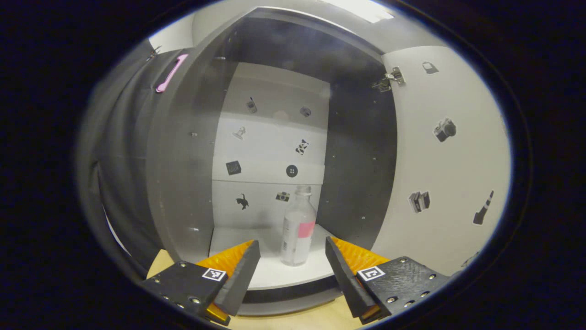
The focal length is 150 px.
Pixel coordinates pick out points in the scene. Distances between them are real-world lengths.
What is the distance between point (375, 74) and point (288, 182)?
0.485 meters

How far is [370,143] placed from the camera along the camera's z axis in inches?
13.28

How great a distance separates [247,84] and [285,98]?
150 mm

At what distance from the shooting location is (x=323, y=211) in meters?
0.504

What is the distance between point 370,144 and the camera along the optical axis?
1.101 feet

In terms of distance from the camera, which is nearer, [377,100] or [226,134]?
[377,100]

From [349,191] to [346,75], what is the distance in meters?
0.458

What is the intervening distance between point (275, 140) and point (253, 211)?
0.275m

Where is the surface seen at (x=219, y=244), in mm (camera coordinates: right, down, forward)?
(-198, 235, 310)

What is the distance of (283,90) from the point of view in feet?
1.494

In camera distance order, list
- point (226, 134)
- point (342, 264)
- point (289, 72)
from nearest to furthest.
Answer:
point (342, 264), point (226, 134), point (289, 72)

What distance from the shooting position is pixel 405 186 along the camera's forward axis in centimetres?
22.8

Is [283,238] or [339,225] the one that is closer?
[283,238]

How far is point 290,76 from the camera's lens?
45.7 cm

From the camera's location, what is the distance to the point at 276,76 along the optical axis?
439 millimetres

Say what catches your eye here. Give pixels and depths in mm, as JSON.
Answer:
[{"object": "cabinet shelf", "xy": [275, 275], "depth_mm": 227}]

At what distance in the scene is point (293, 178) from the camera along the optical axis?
490 millimetres

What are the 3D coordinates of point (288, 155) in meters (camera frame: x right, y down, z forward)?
(-0.011, -0.048, 0.479)
